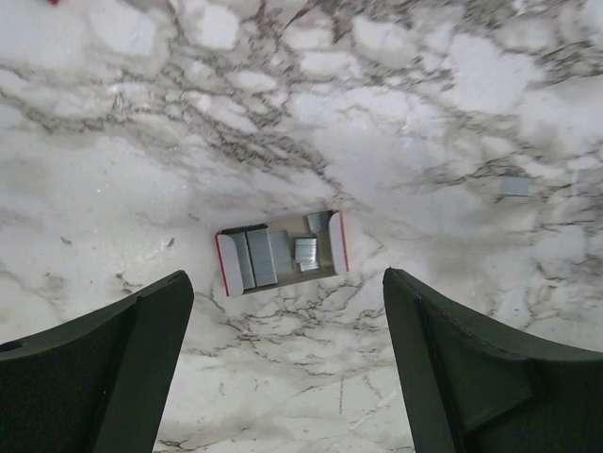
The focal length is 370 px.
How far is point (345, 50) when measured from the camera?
20.1 centimetres

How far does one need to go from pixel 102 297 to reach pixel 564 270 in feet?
1.017

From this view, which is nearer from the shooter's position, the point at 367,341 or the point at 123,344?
the point at 123,344

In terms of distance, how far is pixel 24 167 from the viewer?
0.189 meters

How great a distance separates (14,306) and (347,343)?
200mm

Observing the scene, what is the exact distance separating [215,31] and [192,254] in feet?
0.396

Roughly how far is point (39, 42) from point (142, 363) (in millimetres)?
170

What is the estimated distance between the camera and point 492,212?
242mm

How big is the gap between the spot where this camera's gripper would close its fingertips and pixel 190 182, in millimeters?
92

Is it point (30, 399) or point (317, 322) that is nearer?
point (30, 399)

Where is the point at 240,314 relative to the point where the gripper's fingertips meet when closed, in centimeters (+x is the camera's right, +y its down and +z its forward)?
(-3.3, 3.3, 8.2)

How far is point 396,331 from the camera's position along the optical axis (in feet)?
0.437

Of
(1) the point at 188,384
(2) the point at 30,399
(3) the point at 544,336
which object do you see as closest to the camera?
(2) the point at 30,399

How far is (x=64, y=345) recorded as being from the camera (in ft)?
0.246

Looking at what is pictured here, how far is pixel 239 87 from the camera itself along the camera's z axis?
0.197 m

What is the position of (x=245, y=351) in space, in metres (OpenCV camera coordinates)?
(-0.038, 0.077, 0.238)

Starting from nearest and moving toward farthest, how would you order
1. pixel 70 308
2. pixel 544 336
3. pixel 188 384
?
pixel 70 308
pixel 188 384
pixel 544 336

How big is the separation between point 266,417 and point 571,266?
0.243m

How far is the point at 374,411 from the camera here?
0.880ft

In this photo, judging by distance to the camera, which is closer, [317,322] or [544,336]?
[317,322]

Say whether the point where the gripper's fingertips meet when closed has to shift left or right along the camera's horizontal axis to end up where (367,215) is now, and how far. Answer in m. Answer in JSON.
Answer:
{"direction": "right", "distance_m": 0.046}

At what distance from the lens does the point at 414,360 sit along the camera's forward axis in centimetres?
11.2

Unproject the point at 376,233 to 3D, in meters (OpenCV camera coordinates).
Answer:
(0.045, 0.001, 0.232)

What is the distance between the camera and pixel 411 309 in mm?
114

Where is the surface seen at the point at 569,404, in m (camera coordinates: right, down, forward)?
(0.038, 0.025, 0.052)

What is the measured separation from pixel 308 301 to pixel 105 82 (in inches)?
6.55

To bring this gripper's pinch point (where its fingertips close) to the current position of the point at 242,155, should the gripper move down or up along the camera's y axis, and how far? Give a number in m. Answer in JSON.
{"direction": "up", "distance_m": 0.061}
